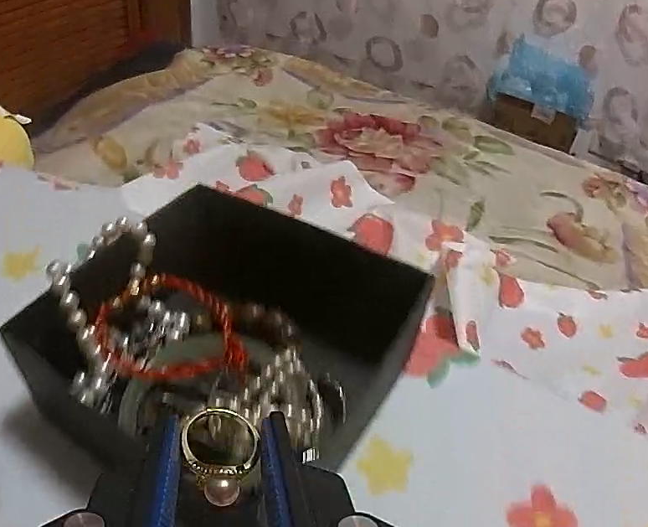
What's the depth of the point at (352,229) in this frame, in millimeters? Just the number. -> 774
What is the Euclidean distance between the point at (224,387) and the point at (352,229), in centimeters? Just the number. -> 59.5
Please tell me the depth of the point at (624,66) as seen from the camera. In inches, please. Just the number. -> 60.9
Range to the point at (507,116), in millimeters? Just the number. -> 1639
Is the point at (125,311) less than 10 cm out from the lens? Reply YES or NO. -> NO.
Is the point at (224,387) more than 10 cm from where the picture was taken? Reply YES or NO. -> YES.
